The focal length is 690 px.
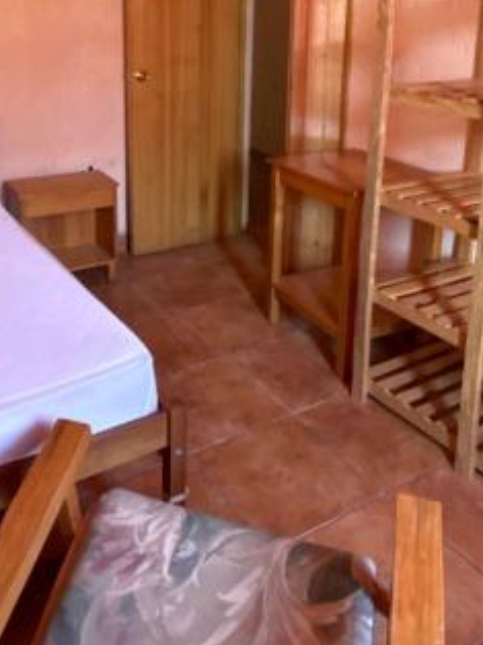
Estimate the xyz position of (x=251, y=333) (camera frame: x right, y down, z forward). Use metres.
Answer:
(0.03, 0.02, 2.98)

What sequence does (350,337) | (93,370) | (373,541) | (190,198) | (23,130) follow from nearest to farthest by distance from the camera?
(93,370)
(373,541)
(350,337)
(23,130)
(190,198)

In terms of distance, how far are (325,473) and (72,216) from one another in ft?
5.76

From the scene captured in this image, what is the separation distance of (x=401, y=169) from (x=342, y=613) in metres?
1.87

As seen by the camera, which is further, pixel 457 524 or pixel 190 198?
pixel 190 198

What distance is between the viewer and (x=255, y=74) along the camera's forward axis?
374 centimetres

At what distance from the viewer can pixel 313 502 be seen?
7.07ft

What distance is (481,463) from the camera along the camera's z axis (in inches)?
89.8

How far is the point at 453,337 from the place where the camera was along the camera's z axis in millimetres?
2268

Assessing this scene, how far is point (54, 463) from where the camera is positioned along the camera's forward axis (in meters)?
1.28

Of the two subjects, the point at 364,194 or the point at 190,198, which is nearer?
the point at 364,194

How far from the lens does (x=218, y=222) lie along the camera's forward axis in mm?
3943

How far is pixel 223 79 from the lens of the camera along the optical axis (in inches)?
143

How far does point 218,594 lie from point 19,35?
8.65 feet

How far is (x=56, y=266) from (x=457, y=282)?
1.41m

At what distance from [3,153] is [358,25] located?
1.77 m

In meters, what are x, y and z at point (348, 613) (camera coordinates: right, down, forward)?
(0.15, 0.42, 1.24)

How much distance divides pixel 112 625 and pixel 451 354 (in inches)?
75.9

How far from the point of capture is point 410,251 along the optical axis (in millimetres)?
3016

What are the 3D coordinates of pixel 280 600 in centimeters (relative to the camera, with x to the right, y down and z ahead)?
(5, 42, 128)

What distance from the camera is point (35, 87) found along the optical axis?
3128mm

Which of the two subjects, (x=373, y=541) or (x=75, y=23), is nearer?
(x=373, y=541)

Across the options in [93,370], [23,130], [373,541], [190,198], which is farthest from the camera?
[190,198]
